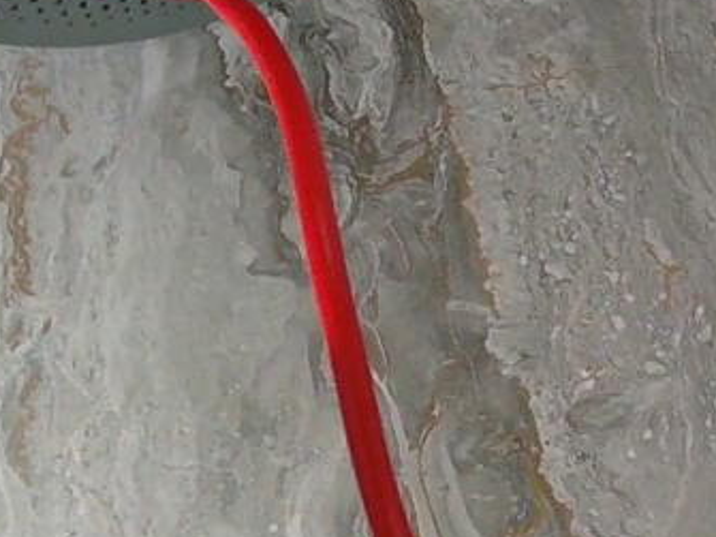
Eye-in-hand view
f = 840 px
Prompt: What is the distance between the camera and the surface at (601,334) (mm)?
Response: 227 mm

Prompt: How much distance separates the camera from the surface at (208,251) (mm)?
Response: 249 mm

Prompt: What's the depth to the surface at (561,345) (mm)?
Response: 228 mm

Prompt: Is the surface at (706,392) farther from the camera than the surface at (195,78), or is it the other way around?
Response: the surface at (195,78)

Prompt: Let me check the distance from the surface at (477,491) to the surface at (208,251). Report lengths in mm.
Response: 103 mm

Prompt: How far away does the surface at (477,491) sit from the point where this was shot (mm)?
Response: 228 mm

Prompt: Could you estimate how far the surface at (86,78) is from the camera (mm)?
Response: 261 mm

